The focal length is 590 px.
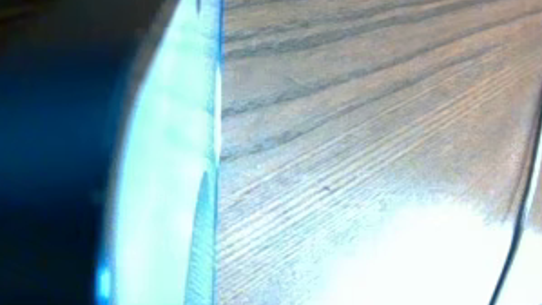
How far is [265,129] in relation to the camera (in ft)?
0.42

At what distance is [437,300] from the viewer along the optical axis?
30.7cm

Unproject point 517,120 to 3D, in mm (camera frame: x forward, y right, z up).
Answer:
(301, 113, 15)

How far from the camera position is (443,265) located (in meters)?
0.29

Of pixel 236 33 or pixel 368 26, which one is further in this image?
pixel 368 26

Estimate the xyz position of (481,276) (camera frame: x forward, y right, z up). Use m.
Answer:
(0.370, 0.120, -0.073)

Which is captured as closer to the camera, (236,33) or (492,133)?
(236,33)

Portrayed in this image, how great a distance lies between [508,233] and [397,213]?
8.13 inches

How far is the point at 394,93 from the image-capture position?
17.4 centimetres

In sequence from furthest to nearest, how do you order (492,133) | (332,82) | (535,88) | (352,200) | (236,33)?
(535,88) → (492,133) → (352,200) → (332,82) → (236,33)

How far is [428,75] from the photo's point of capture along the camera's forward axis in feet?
0.63

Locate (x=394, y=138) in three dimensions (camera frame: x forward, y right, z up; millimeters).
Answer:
(186, 36, 4)

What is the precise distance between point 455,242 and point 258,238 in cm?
17.7

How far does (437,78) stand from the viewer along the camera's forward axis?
19.7cm

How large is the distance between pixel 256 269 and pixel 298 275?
0.02m

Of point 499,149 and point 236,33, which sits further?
point 499,149

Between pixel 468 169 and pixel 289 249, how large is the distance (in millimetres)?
134

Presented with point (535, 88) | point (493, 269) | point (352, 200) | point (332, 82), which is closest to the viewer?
point (332, 82)

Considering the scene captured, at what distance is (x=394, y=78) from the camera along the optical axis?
171 millimetres

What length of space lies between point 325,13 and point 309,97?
0.061 ft

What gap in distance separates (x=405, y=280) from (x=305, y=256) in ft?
0.33

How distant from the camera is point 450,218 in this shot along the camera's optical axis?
27.0 centimetres

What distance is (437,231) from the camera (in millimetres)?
262
